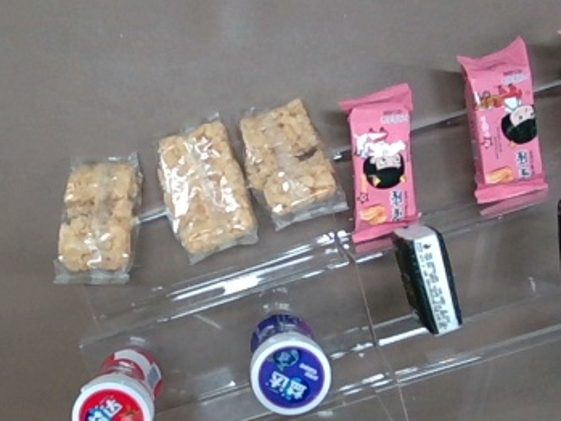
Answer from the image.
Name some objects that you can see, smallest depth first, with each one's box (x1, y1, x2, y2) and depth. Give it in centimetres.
1. blue labeled bottle: [251, 305, 331, 416], 42.4 cm
2. black small box: [392, 225, 463, 334], 43.8 cm
3. pink snack package: [458, 37, 548, 204], 49.2 cm
4. pink snack package: [339, 84, 420, 244], 49.5 cm
5. wrapped peanut snack bar: [240, 98, 347, 230], 52.2 cm
6. wrapped peanut snack bar: [158, 119, 257, 264], 53.2 cm
7. wrapped peanut snack bar: [55, 154, 141, 284], 53.5 cm

